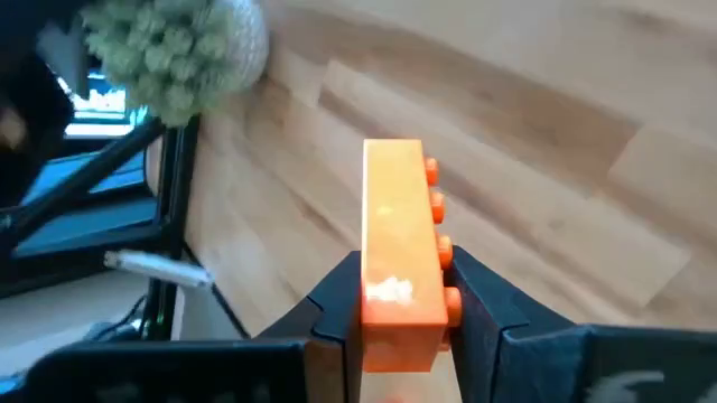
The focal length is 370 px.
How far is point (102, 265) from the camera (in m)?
0.522
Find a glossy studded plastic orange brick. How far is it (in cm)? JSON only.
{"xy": [404, 314], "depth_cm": 8.1}
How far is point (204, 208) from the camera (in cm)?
51.8
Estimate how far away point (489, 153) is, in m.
0.227
